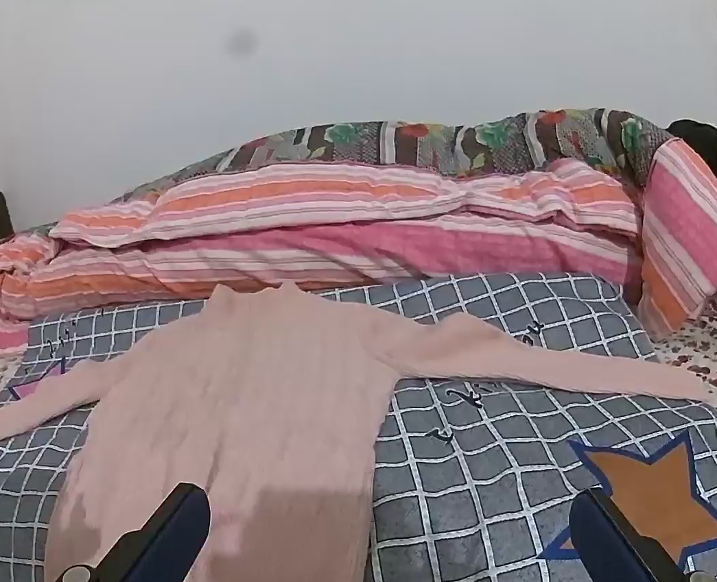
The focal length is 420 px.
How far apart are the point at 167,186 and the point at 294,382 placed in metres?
0.533

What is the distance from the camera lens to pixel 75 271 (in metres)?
0.699

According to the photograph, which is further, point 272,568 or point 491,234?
point 491,234

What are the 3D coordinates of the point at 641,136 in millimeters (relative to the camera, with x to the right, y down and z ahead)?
(442, -276, 543)

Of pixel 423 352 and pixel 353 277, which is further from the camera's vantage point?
pixel 353 277

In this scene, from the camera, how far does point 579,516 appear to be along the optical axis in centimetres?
9.0

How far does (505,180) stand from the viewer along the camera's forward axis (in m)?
0.687

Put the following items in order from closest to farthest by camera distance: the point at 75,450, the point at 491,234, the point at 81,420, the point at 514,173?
1. the point at 75,450
2. the point at 81,420
3. the point at 491,234
4. the point at 514,173

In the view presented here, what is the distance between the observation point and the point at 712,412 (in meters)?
0.324

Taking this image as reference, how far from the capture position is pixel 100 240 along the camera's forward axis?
685 millimetres

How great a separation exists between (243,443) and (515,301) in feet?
1.291

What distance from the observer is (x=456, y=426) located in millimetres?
371

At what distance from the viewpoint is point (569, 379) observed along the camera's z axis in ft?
1.386

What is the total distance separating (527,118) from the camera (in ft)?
2.293

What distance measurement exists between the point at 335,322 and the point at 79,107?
3.344 ft

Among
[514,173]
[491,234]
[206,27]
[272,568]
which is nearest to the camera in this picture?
[272,568]

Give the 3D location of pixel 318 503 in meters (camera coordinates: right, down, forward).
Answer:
(-0.033, 0.160, 0.293)

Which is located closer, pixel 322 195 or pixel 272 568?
pixel 272 568

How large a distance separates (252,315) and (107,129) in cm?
79.7

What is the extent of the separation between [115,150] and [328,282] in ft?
2.552

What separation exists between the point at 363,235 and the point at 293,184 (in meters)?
0.151

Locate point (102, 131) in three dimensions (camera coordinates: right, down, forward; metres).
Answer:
(-0.695, -0.465, 0.949)

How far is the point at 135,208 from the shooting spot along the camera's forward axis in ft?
2.436
